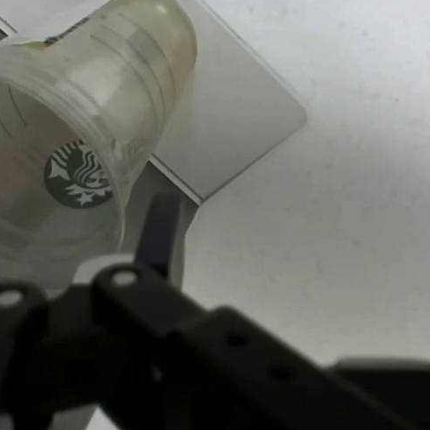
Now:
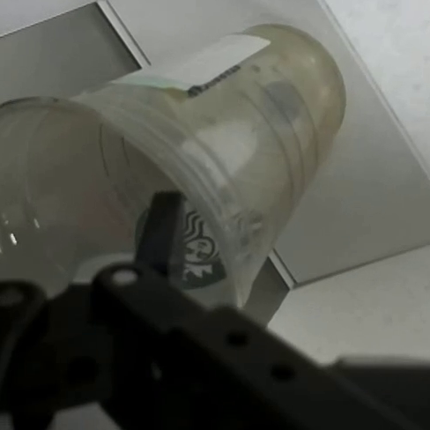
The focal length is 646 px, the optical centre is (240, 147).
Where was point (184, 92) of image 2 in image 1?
[42, 43]
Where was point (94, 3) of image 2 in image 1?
out of view
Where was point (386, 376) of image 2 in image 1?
on the gripper
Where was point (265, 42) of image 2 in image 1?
out of view
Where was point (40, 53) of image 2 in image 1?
out of view
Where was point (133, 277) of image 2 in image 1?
on the gripper
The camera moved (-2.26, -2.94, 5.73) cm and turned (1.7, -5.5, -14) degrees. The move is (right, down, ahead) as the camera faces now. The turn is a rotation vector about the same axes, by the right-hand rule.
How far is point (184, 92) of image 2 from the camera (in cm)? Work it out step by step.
In image 1: (42, 43)
Lens distortion: small
With the camera's turn undone = (42, 43) rotated by (-1.7, 5.5, 14) degrees = (136, 28)
Parallax in y = 28 − 92 = -64 px
Pixels from centre = 28 − 147 = -119 px
Depth = (focal length × move down − pixels from centre × move ahead) ÷ parallax = (646 × (-2.94) − (-119) × 5.73) ÷ (-64) = (-1899.24 − (-681.87)) ÷ (-64) = -1217.37 ÷ (-64) = 19.0 cm
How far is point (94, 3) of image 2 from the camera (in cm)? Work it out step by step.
In image 1: out of view, so can't triangulate
Depth by eye ≈ 31.5 cm
